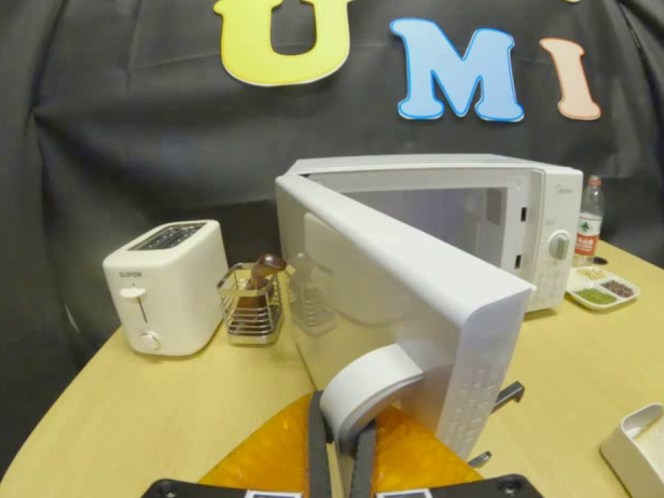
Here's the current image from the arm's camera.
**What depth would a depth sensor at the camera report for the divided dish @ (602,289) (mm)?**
538 millimetres from the camera.

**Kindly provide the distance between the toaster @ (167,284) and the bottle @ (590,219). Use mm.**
They're about 842 millimetres apart.

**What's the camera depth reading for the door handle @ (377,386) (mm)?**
It's roughly 116 millimetres from the lens.

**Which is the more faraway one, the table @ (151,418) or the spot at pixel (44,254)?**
The spot at pixel (44,254) is the more distant one.

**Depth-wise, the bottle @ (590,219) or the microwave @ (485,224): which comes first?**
The microwave is closest.

